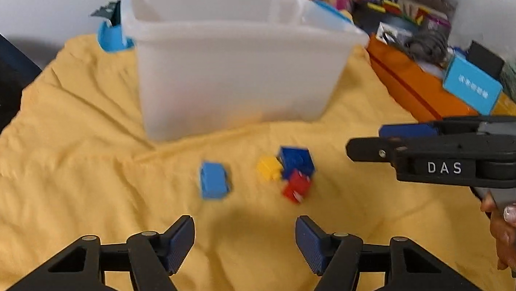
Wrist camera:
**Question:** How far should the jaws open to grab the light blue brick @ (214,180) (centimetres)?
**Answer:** 2.5 centimetres

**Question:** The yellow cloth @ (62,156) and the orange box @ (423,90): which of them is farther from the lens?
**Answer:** the orange box

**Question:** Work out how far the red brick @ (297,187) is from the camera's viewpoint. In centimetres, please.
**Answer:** 23.5 centimetres

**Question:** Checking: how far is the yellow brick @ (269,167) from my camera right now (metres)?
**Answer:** 0.250 metres

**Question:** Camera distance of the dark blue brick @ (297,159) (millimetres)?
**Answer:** 258 millimetres

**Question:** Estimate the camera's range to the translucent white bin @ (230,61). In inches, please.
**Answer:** 9.2 inches

